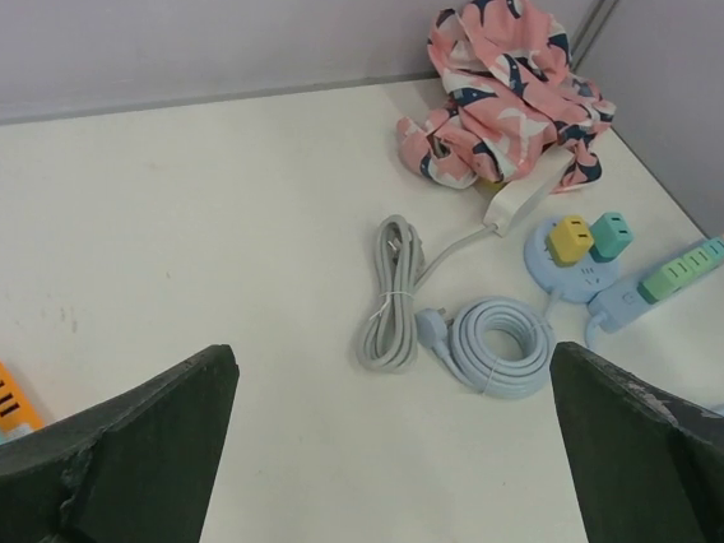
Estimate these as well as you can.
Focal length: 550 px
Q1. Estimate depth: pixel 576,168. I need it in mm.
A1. 688 mm

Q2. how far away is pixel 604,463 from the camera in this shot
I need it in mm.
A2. 106 mm

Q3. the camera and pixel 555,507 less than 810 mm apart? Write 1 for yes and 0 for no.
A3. 1

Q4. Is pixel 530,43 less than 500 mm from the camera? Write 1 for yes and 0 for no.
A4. 0

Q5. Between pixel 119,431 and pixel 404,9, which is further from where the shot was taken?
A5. pixel 404,9

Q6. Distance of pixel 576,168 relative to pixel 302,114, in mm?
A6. 353 mm

